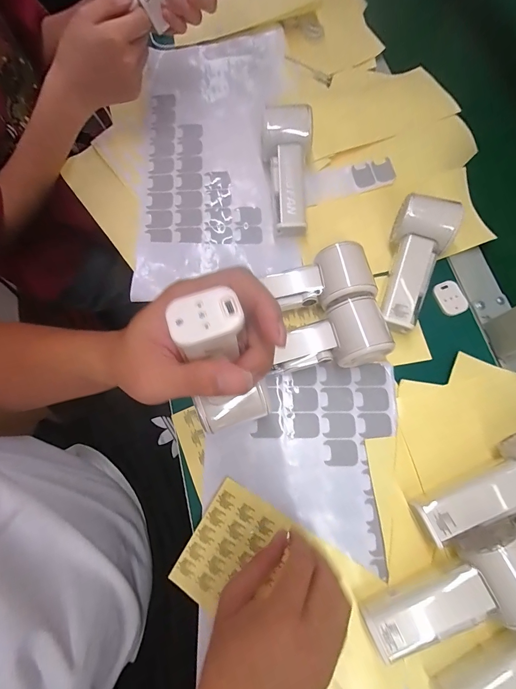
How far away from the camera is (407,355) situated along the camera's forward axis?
14.14 inches

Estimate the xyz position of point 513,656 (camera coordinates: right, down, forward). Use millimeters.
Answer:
(202, 246, 262)

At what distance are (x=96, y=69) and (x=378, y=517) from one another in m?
0.53

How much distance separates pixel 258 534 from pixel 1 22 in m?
0.64

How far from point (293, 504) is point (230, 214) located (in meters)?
0.34

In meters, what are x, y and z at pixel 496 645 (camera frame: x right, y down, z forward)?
(0.196, 0.247, 0.272)

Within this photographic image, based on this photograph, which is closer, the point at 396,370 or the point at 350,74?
the point at 396,370

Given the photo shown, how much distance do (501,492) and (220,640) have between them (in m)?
0.26

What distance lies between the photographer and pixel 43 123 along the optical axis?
14.82 inches

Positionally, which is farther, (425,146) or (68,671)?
(425,146)

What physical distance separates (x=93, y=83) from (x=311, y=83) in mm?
286

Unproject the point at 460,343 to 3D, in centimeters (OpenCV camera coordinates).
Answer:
(22.1, -0.1, 36.2)

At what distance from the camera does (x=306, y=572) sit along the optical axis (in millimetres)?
248

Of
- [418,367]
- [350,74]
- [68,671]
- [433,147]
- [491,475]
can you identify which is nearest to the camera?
[68,671]

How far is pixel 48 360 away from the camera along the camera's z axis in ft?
0.88

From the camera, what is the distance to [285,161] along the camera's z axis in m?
0.39

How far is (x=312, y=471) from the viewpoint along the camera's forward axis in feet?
1.08

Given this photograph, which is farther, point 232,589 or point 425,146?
point 425,146

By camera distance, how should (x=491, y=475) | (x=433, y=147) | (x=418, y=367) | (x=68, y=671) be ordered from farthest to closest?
(x=433, y=147) → (x=418, y=367) → (x=491, y=475) → (x=68, y=671)

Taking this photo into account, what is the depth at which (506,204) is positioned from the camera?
43.4 centimetres

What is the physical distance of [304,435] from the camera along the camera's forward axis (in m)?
0.34

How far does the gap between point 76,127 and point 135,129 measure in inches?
3.32

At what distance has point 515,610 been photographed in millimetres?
253
